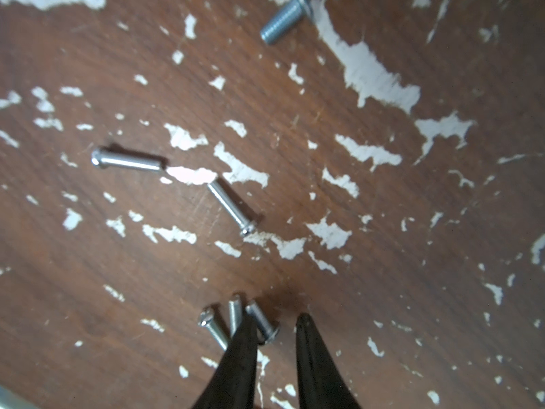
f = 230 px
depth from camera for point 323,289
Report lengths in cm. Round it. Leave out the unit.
10
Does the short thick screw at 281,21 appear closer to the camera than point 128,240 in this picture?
yes
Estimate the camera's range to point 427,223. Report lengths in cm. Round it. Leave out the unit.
9
